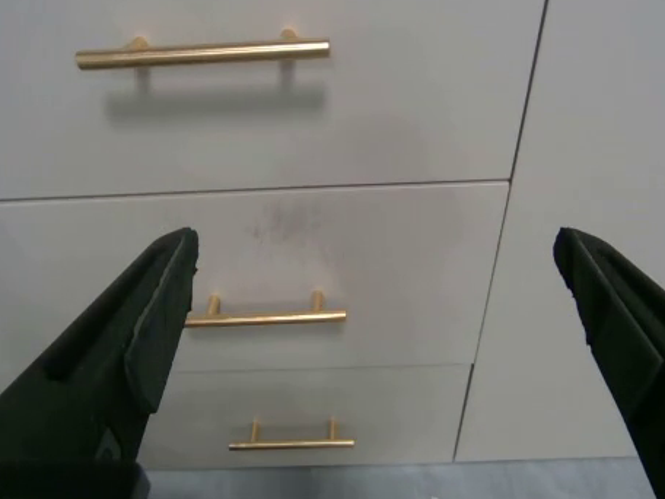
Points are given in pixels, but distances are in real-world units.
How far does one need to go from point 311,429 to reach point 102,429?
0.586 metres

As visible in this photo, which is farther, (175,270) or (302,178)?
(302,178)

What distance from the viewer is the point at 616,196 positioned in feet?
1.224

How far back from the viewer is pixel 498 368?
53.4 cm

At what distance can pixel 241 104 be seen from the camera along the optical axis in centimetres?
32.3

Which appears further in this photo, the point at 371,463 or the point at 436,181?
the point at 371,463

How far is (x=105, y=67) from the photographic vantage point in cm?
28.4

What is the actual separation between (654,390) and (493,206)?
1.004ft

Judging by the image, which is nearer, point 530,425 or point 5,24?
point 5,24

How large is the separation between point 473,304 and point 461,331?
43 millimetres

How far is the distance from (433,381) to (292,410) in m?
0.180

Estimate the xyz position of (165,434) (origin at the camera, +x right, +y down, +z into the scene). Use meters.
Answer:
(-0.229, 0.252, 0.651)

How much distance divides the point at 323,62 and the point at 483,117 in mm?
116

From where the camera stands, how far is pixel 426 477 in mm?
688

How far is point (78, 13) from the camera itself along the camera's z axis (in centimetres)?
29.1

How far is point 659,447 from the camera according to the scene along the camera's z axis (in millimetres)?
85

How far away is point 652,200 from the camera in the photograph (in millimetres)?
376

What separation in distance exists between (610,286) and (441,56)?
0.236m

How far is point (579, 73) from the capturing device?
0.999 ft

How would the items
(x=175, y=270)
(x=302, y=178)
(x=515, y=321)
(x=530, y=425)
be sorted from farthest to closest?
(x=530, y=425) > (x=515, y=321) > (x=302, y=178) > (x=175, y=270)

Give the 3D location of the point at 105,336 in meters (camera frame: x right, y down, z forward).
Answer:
(-0.042, 0.016, 0.090)

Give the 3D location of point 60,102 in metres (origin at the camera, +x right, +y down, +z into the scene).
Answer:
(-0.183, -0.099, 0.321)

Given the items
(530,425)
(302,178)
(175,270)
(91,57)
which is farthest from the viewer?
(530,425)
